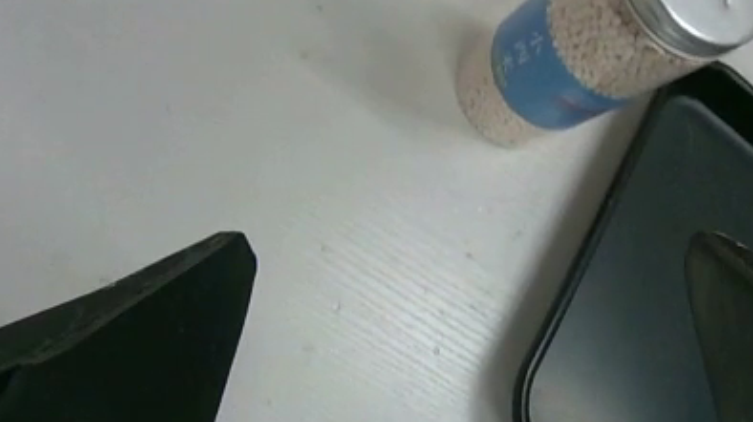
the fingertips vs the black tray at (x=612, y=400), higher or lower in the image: Higher.
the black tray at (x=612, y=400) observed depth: 36.3cm.
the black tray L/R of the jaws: Right.
